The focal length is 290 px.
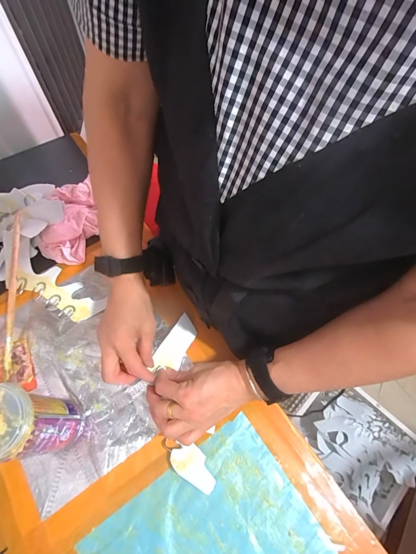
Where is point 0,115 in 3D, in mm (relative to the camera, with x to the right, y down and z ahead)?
(-487, -380, 687)

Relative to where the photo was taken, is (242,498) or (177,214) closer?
(177,214)

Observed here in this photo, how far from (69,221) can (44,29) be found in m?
0.629

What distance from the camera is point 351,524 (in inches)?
13.31

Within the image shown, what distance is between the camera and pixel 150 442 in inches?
14.90

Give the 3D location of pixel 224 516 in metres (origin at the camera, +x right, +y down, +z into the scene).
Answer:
(0.020, 0.279, 0.341)

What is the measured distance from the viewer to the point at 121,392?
0.413m

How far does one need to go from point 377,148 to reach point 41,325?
48.1 cm

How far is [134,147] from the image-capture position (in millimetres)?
328

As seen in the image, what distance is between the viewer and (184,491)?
352 mm

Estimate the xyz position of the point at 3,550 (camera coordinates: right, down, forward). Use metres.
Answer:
(-0.232, 0.309, 0.331)

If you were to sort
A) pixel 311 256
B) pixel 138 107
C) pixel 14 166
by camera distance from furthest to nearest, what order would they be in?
1. pixel 14 166
2. pixel 138 107
3. pixel 311 256

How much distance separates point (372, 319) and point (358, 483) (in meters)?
0.762

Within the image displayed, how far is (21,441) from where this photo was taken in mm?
278

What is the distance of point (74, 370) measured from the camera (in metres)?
0.423

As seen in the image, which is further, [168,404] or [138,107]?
[168,404]

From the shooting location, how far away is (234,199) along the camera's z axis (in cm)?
20.3

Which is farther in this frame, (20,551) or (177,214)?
(20,551)

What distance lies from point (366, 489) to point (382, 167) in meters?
0.925

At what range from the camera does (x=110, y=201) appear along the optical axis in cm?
33.7

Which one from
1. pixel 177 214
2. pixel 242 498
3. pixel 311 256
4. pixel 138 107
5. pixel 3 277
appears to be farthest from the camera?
pixel 3 277

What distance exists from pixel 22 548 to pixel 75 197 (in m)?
0.504

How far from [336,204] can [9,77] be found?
818mm
